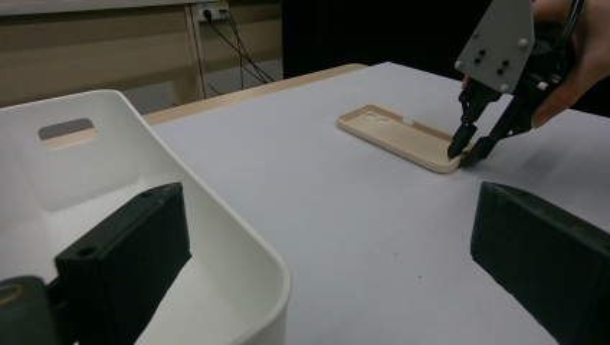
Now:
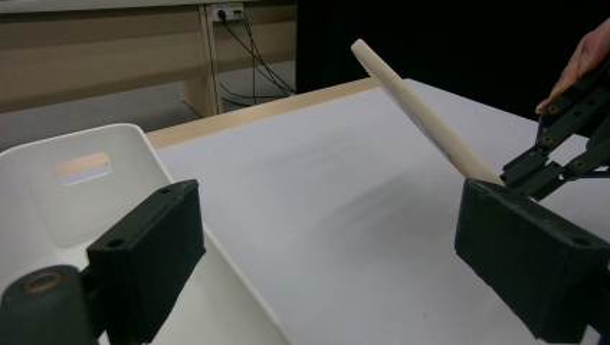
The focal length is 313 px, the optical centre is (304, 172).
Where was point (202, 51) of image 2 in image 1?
[189, 50]
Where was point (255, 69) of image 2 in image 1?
[242, 68]
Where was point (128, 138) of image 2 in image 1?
[113, 105]
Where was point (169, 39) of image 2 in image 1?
[155, 39]
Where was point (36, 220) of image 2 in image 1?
[23, 183]
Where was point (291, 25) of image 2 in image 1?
[276, 23]
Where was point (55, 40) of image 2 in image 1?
[40, 43]
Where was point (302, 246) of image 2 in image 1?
[282, 203]
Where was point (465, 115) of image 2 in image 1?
[441, 91]
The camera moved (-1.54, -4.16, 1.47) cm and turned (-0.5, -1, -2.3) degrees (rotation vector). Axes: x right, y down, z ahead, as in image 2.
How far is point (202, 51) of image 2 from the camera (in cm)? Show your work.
Same point in image 1: (189, 50)
Lens distortion: small
Corrected for the turn = (189, 50) rotated by (0.5, 1, 2.3) degrees = (200, 43)
Parallax in y = 43 - 51 = -8 px, too small to triangulate
Estimated depth ≈ 154.1 cm
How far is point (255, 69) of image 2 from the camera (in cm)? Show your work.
Same point in image 1: (242, 68)
Lens distortion: small
Corrected for the turn = (242, 68) rotated by (0.5, 1, 2.3) degrees = (252, 63)
Parallax in y = 63 - 69 = -6 px, too small to triangulate
Estimated depth ≈ 181.4 cm
